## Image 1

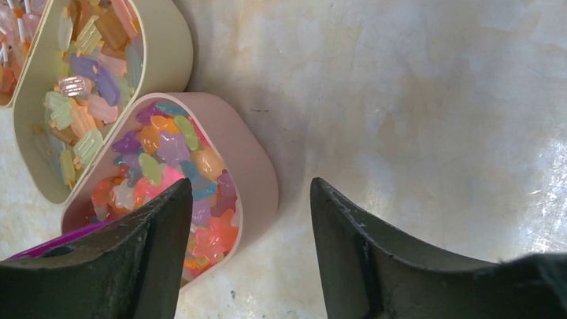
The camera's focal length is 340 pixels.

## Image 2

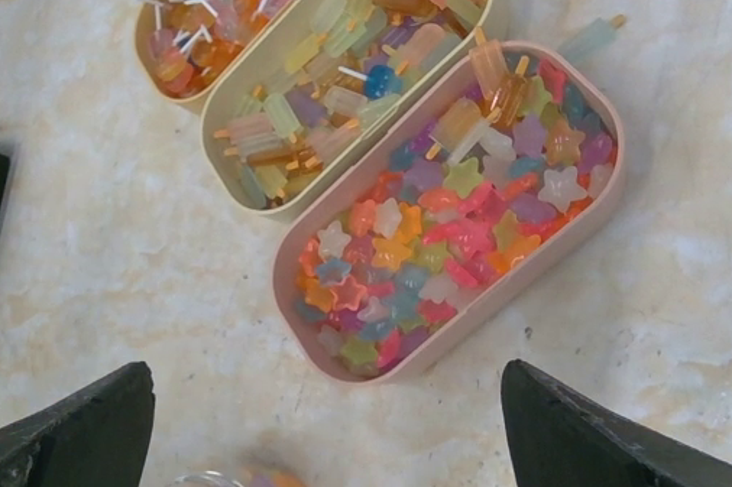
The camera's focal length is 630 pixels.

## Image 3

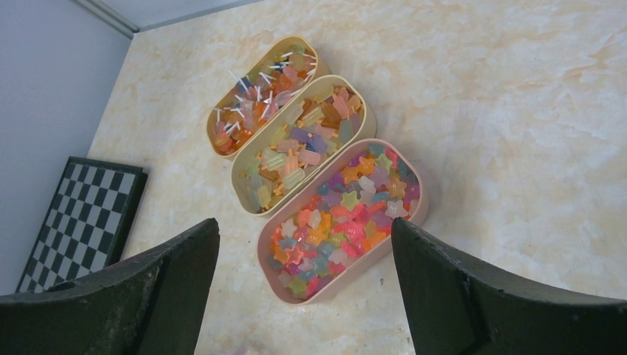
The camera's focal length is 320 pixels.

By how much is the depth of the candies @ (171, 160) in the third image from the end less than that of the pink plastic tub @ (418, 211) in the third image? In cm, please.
8.7 cm
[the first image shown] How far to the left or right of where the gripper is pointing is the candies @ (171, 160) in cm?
left 4.7 cm
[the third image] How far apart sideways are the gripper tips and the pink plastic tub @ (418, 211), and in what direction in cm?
right 9.6 cm
